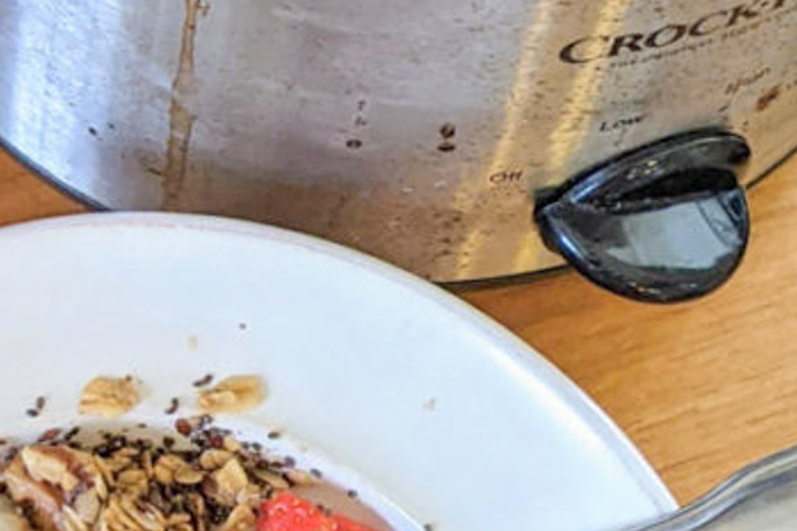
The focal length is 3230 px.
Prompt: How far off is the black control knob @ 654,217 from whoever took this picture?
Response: 673 millimetres.

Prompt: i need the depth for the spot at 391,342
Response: 683 millimetres.

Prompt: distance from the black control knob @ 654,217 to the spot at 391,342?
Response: 61 millimetres.

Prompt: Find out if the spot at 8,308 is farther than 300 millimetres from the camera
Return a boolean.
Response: True

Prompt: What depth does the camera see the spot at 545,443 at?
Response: 676 millimetres.

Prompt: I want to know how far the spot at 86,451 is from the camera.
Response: 702 millimetres.

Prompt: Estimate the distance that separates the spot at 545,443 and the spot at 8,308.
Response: 117 millimetres.

